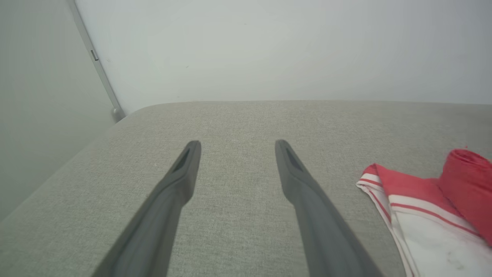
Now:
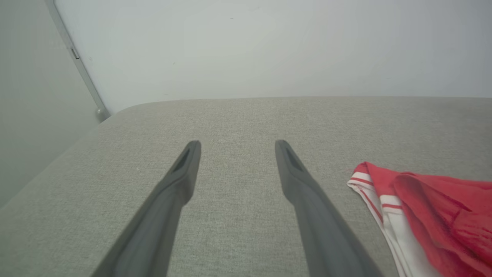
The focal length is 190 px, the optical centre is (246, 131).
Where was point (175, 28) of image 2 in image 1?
[190, 32]
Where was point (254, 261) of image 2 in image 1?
[266, 253]
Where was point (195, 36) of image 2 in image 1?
[209, 40]
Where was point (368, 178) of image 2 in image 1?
[377, 180]
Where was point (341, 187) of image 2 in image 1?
[351, 188]
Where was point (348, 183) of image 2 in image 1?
[357, 184]
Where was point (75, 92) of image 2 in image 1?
[93, 92]
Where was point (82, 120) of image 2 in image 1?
[99, 119]
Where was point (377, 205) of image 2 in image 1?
[385, 205]
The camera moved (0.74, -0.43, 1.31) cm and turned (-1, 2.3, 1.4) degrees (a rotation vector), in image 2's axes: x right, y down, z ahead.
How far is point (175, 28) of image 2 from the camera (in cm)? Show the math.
Same point in image 1: (190, 32)
Lens distortion: small
Without the rotation = (190, 32) rotated by (1, -2.3, -1.4) degrees = (179, 28)
Parallax in x = 179 - 175 = 4 px, too small to triangulate
Depth by eye ≈ 57.7 cm
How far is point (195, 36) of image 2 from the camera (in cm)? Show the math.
Same point in image 1: (209, 40)
Lens distortion: small
Without the rotation = (209, 40) rotated by (1, -2.3, -1.4) degrees = (198, 36)
Parallax in x = 198 - 195 = 3 px, too small to triangulate
Depth by eye ≈ 58.6 cm
